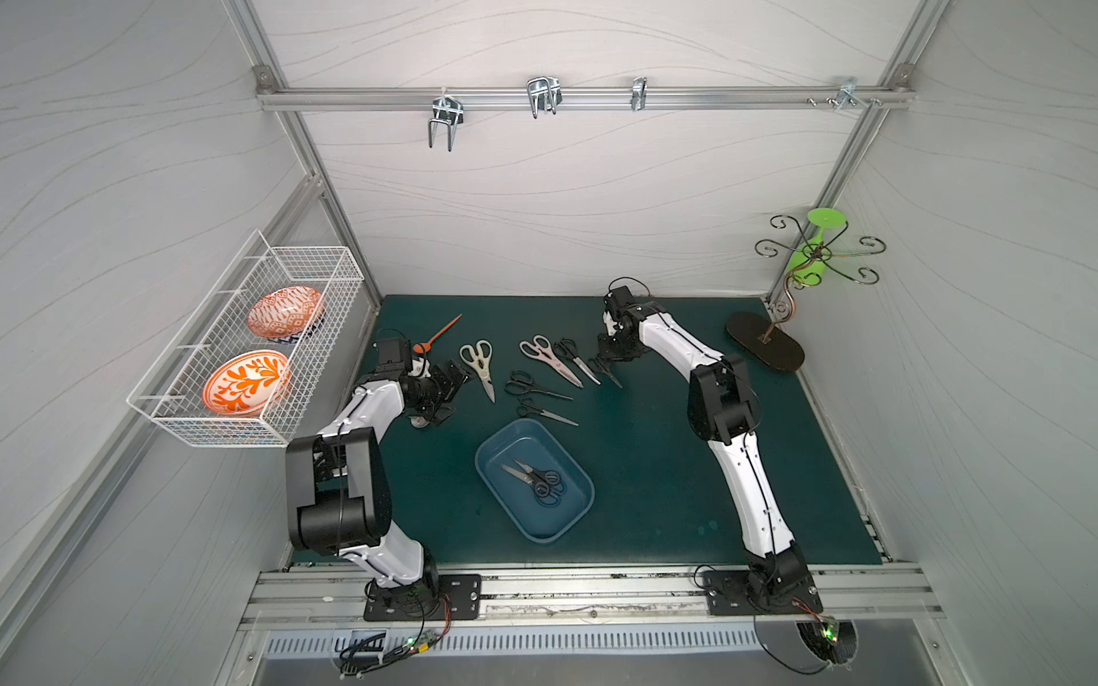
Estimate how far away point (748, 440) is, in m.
0.676
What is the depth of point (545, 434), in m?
0.890
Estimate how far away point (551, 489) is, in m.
0.863
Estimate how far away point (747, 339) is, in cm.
111.8
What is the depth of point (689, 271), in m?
1.216
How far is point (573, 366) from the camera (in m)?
1.084
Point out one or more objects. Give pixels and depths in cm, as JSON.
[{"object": "blue handled scissors", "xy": [555, 495], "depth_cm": 86.1}, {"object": "cream handled kitchen scissors", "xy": [479, 355], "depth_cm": 109.4}, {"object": "black handled large scissors", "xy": [540, 481], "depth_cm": 87.3}, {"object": "blue plastic storage box", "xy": [526, 441], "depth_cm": 94.2}, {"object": "black scissors", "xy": [520, 383], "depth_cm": 104.6}, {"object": "black metal cup tree stand", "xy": [753, 333], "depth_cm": 112.5}]
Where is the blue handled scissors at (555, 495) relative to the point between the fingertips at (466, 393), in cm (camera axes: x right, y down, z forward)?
19.7, 20.2, -6.7
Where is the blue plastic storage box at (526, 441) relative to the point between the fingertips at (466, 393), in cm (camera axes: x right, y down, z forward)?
13.2, 11.1, 1.4
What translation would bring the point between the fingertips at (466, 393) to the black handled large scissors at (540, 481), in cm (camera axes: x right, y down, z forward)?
16.6, 17.8, -5.5
